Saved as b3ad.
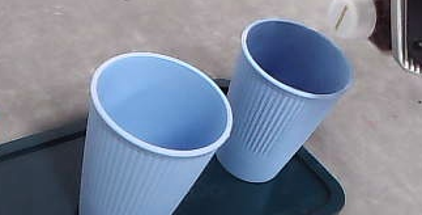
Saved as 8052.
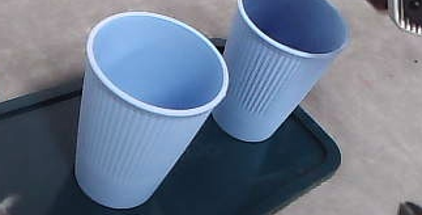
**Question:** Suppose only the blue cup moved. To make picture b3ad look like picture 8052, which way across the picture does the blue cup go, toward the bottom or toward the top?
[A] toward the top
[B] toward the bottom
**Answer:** A

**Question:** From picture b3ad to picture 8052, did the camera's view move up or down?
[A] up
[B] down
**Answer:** B

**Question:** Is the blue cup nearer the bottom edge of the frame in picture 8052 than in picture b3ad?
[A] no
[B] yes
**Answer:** A

